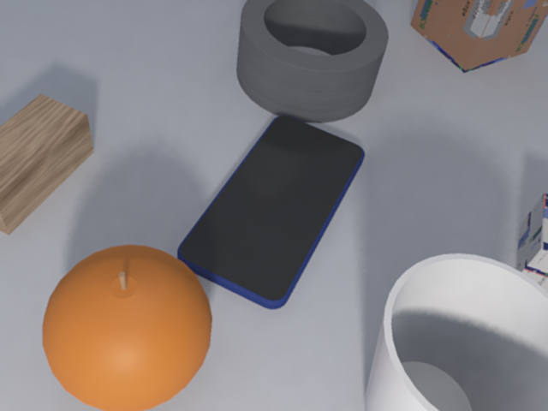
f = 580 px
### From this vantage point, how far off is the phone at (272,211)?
36.0 centimetres from the camera.

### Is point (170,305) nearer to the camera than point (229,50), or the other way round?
Point (170,305), by the look of it.

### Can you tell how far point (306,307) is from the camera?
I'd say 32.9 centimetres.

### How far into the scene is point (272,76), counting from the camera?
Approximately 40.5 centimetres.

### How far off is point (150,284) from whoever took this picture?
I'd say 24.8 centimetres.

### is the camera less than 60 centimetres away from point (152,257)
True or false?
True.

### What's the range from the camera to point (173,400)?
The depth is 28.8 centimetres.

